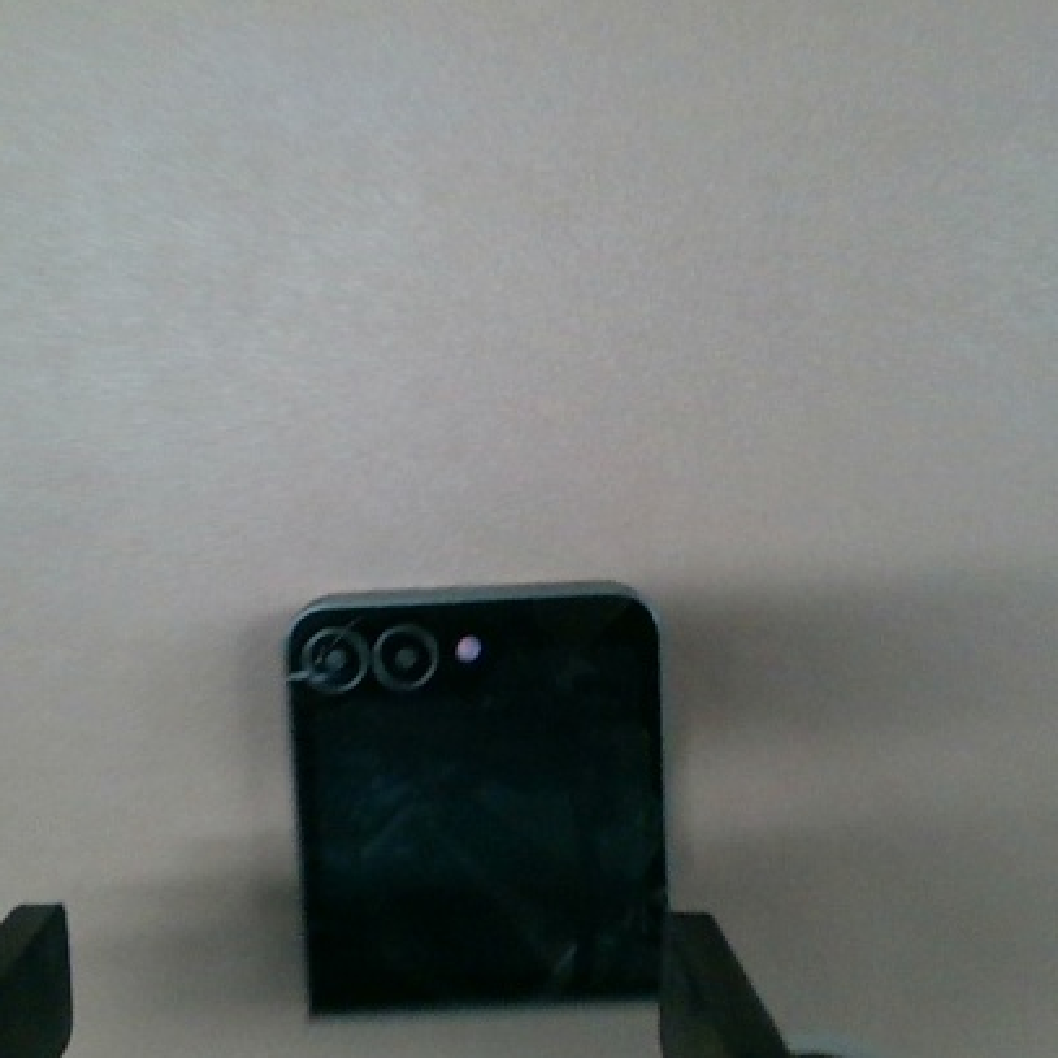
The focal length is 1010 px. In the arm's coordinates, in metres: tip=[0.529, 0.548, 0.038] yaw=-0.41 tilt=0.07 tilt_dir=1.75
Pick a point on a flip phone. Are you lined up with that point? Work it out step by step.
Flip phone: at (482, 796)
Spot straight below the gripper: (390, 864)
Gap right in the picture ≈ 0.018 m
Gap up in the picture ≈ 0.014 m
Picture right, in the arm's axes = (cos(yaw), sin(yaw)) = (cos(-0.41), sin(-0.41)) = (0.917, -0.399)
Picture up, in the arm's axes = (-sin(yaw), cos(yaw)) = (0.399, 0.917)
Move = gap right × picture right + gap up × picture up = 0.018 × (0.917, -0.399) + 0.014 × (0.399, 0.917) = (0.022, 0.006) m
New position = tip + move = (0.529, 0.548) + (0.022, 0.006) = (0.551, 0.554) m
Length of the move = √(0.022² + 0.006²) = 0.023 m
Lined up (within 0.02 m)? 0.023 ≥ 0.02, so no
